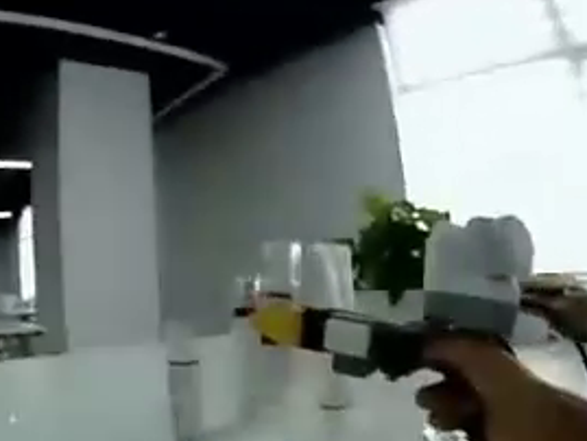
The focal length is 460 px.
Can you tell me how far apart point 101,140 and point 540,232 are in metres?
2.646

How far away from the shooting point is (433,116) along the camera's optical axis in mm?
2437

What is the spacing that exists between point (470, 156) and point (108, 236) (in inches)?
87.18

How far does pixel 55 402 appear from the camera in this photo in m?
0.538

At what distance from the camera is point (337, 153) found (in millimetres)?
2927

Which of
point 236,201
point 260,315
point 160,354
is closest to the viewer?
point 260,315

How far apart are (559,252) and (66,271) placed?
271.2cm

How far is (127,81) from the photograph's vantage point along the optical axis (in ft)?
10.162

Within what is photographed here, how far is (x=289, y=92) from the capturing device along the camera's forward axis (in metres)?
3.225

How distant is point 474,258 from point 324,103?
2.842 m

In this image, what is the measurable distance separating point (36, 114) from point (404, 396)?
3.363 meters

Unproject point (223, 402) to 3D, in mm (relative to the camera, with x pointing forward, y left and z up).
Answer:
(564, 86, -237)

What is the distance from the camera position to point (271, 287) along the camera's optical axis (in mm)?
343

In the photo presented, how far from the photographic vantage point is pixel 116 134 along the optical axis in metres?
2.961

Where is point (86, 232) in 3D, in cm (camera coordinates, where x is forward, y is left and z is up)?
(268.3, 128.5, -4.9)

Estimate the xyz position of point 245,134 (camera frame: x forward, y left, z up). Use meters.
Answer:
(3.529, 0.346, 0.668)

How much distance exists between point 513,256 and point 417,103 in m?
2.408

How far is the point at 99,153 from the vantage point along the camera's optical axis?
2.844m

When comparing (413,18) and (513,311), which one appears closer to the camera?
(513,311)

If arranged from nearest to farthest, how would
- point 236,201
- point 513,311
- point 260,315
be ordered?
point 513,311 < point 260,315 < point 236,201

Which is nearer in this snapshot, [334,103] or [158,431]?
[158,431]

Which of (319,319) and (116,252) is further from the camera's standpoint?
(116,252)

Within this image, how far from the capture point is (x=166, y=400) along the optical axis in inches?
22.37
